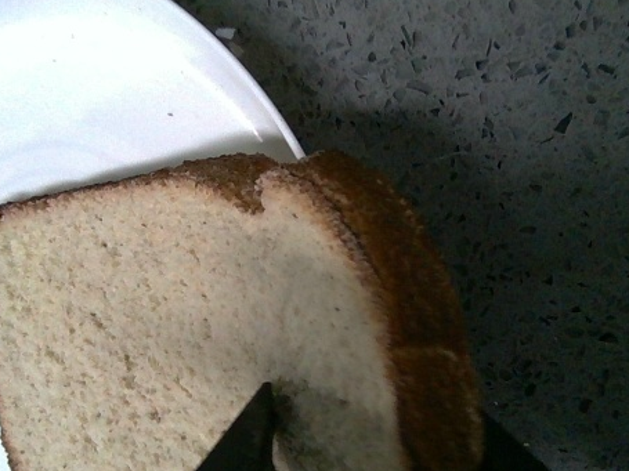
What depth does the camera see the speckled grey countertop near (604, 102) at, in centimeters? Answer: roughly 10.0 cm
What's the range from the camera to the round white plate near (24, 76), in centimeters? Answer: roughly 13.9 cm
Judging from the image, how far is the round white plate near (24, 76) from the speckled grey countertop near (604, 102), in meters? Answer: roughly 0.132 m
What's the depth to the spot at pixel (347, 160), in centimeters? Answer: roughly 8.7 cm
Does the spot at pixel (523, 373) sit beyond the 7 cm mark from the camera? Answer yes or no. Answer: yes
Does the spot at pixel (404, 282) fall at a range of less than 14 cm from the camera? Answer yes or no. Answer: yes
